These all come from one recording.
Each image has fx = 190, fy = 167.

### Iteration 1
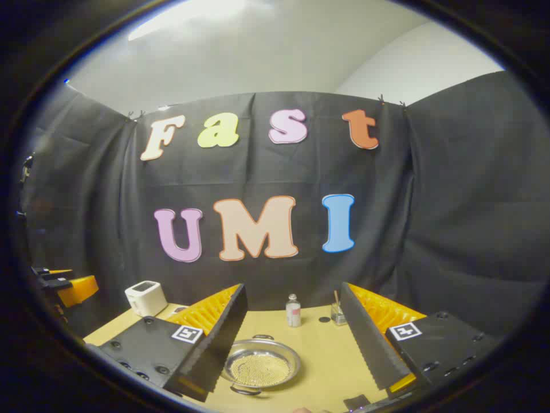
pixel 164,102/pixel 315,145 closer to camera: pixel 315,145
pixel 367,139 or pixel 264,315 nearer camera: pixel 264,315
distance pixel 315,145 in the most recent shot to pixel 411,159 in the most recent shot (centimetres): 76.2

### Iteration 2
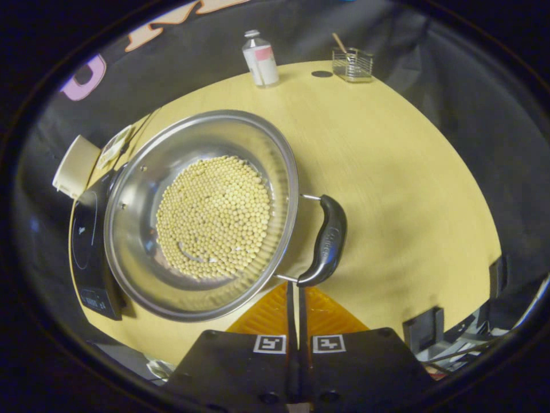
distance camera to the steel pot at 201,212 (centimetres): 24.0
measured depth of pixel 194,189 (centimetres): 25.4
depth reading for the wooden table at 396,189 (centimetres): 20.3
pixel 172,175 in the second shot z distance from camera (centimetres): 27.1
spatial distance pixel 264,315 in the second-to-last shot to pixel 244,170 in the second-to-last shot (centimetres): 84.3
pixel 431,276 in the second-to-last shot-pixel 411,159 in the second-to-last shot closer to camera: pixel 431,276 in the second-to-last shot
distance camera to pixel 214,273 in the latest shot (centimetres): 20.4
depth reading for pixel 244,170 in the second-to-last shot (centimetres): 90.8
